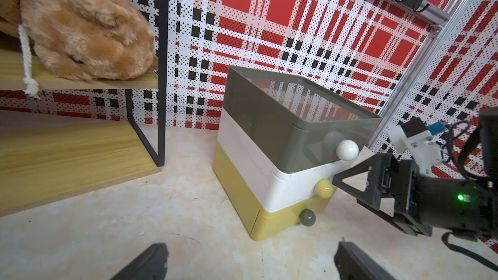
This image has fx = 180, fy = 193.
Question: The drawer at (x=270, y=156) - right of the hand or not? Reply YES or NO.
Answer: YES

Question: What is the forward (approach-axis) distance from the jaw tips to the drawer at (x=270, y=156)? Measure in millimeters. No need to be exact. Write numbers in words.
Answer: one hundred fifty-five millimetres

